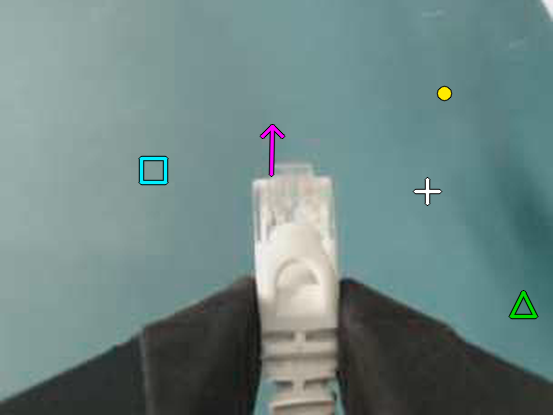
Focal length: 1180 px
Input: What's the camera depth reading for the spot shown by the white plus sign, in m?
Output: 0.205 meters
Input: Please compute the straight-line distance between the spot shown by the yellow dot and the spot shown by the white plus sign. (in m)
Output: 0.017 meters
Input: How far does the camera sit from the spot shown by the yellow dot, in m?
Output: 0.204 meters
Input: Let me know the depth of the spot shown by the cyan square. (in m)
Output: 0.220 meters
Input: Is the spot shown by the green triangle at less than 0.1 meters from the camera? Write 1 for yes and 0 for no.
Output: 0
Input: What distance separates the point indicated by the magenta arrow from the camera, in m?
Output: 0.213 meters
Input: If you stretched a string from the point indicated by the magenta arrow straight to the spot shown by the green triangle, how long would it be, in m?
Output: 0.055 meters
